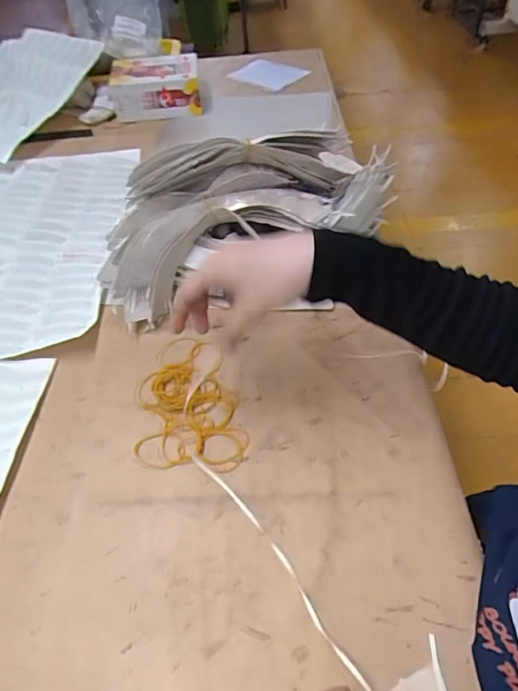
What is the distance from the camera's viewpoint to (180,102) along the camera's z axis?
829mm

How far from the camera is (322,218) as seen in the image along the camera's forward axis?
0.53 m

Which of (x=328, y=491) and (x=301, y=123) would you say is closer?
(x=328, y=491)

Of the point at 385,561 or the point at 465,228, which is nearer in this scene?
the point at 385,561

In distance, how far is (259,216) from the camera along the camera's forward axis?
53.8 cm

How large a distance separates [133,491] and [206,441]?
0.250 ft

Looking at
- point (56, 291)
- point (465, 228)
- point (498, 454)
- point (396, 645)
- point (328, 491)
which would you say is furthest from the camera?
point (465, 228)

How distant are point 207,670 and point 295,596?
0.252 feet

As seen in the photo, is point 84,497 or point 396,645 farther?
point 84,497

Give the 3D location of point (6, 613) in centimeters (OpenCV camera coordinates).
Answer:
(-18.8, 19.9, 34.2)

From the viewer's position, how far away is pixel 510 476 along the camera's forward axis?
119.6 cm

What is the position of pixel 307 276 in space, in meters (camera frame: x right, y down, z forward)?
(0.036, -0.051, 0.341)

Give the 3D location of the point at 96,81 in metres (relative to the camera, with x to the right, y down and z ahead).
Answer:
(-0.310, -0.505, 0.887)

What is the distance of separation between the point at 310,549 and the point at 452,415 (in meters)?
1.00

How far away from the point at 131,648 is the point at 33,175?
2.277 feet

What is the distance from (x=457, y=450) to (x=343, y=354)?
922mm

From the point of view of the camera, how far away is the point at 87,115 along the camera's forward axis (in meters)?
0.85

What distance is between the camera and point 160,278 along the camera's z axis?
0.53 m

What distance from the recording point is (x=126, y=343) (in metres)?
0.51

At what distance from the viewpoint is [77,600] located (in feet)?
1.14

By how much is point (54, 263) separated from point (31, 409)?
0.741 feet

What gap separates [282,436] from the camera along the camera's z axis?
426mm

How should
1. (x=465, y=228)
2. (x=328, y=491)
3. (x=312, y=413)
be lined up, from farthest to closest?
1. (x=465, y=228)
2. (x=312, y=413)
3. (x=328, y=491)
